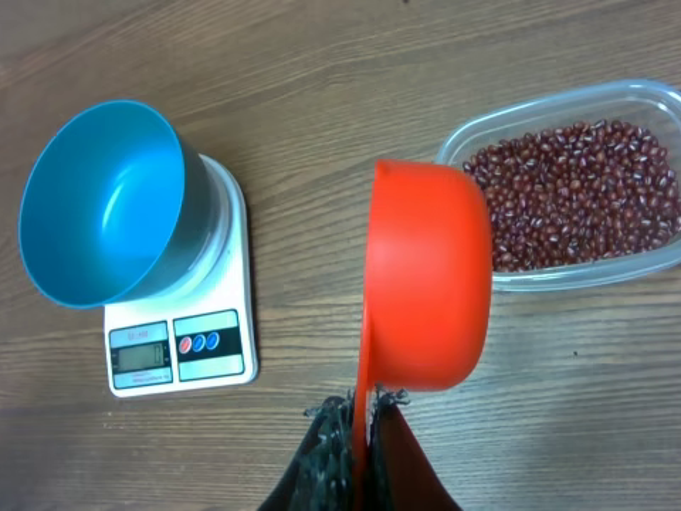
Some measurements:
- Tell me the distance from the camera to the empty blue bowl at pixel x=107, y=200. In mm, please.
- roughly 437 mm
- What's the spatial distance between the red-orange scoop at pixel x=430, y=277 and the white scale at pixel x=183, y=348 in mm?
- roughly 363 mm
- How far from the surface at x=173, y=295 is the surface at x=131, y=358 in mm?
- roughly 81 mm
- Is the white scale at pixel x=183, y=348 nearer the camera than the surface at x=441, y=422, or is it the reverse?
- the surface at x=441, y=422
- what is distance between the empty blue bowl at pixel x=107, y=200 and the surface at x=441, y=422
In mm, please.
- roughly 352 mm
- depth from camera for the red-orange scoop at pixel x=430, y=277
In mm, please.
- roughly 93 mm
- Find the depth of the surface at x=647, y=399. In mm, please.
- roughly 291 mm
- From the camera, how far is the surface at x=131, y=358 in mm?
- roughly 432 mm
